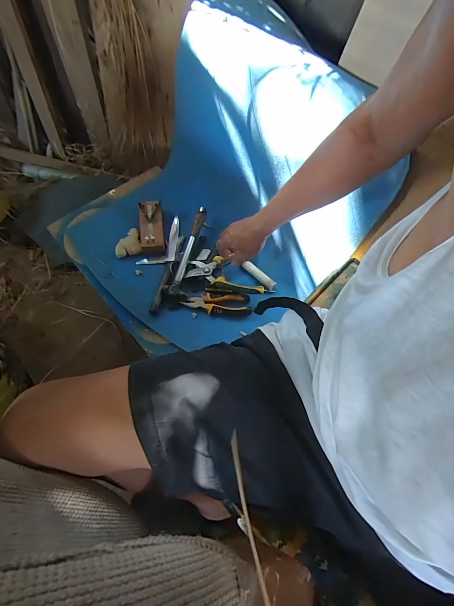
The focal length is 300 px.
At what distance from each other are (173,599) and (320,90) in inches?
24.20

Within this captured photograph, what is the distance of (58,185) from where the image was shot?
3.703 feet

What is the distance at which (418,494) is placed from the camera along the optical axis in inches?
8.20

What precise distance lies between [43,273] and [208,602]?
0.964 metres

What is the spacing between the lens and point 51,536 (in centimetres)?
29.7

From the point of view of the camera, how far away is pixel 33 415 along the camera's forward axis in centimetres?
33.7

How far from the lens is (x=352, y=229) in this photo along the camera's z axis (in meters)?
0.550

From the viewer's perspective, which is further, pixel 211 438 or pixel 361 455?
pixel 211 438

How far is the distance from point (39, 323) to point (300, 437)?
79.8 centimetres

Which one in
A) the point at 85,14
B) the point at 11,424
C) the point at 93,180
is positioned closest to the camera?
the point at 11,424

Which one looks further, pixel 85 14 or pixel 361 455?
pixel 85 14

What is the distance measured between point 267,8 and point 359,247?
45.1 centimetres

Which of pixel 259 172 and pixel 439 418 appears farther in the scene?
pixel 259 172

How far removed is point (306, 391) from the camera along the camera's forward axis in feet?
1.096

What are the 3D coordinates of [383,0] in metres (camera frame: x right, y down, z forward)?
(0.211, -0.407, 0.405)

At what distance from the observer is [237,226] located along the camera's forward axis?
0.577 m

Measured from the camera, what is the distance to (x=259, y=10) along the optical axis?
1.733 feet

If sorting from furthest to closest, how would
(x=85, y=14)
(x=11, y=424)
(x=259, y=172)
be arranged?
(x=85, y=14) > (x=259, y=172) > (x=11, y=424)

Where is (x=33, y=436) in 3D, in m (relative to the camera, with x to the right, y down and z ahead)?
(-0.212, 0.147, 0.329)

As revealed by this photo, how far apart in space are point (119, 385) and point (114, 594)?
0.797 feet

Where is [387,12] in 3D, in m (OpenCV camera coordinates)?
(0.219, -0.396, 0.410)

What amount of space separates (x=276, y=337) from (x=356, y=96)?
15.27 inches

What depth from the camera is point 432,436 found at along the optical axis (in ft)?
0.612
